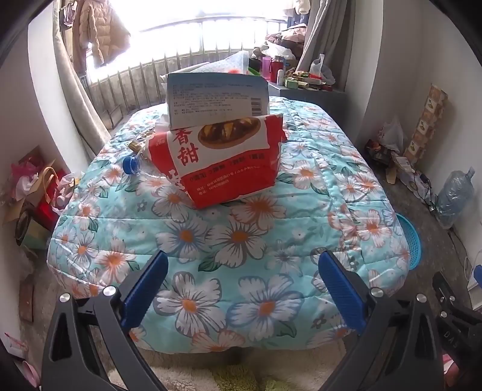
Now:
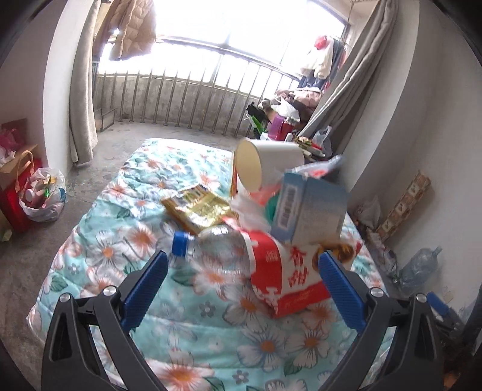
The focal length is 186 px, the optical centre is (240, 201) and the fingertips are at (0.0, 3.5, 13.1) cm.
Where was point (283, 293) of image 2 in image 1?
[181, 173]
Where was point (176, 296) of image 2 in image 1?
[124, 200]
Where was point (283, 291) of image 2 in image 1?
[179, 171]
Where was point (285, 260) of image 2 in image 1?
[170, 141]
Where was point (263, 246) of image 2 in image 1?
[156, 136]
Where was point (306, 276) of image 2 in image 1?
[196, 152]
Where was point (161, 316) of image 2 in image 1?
[113, 217]
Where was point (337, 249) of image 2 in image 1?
[232, 122]
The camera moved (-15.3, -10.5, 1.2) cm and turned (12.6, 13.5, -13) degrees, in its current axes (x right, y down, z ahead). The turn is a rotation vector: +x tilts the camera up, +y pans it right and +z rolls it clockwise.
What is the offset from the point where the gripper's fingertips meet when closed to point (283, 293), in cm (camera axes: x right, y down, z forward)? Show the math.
In image 1: (181, 173)
Lens distortion: significant, but it mostly cancels in the depth
Corrected for the turn = (181, 173) rotated by (-12.6, -13.5, 13) degrees = (134, 194)
Parallax in x = 134 - 283 = -149 px
Pixels from centre = 134 - 240 = -106 px
Depth = (focal length * move right - pixels from centre * move ahead) / parallax = (186 * (-15.3) - (-106) * 1.2) / (-149) = (-2845.8 - (-127.2)) / (-149) = -2718.6 / (-149) = 18.2 cm
Right of the camera: about 4.7 cm
Down from the camera: about 10.0 cm
Offset = (right, down, depth) - fingertips = (4.7, 10.0, 18.2) - (0.0, 3.5, 13.1) = (4.7, 6.5, 5.1) cm
Between the fingers? no
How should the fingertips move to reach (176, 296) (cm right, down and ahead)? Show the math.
In image 1: (124, 200)
Lens distortion: too large to triangulate
Depth: about 18.1 cm
Right of the camera: about -7.2 cm
Down from the camera: about 10.7 cm
Offset = (right, down, depth) - fingertips = (-7.2, 10.7, 18.1) - (0.0, 3.5, 13.1) = (-7.2, 7.2, 5.0) cm
Between the fingers? no
